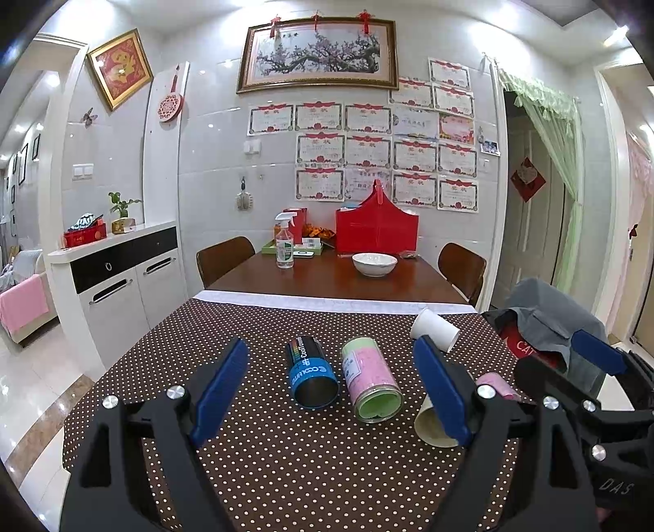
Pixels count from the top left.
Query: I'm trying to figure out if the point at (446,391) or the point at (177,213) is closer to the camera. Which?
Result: point at (446,391)
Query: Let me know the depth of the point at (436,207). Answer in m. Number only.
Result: 1.206
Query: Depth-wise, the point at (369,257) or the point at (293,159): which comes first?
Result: point at (369,257)
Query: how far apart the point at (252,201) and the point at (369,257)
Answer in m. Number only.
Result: 0.746
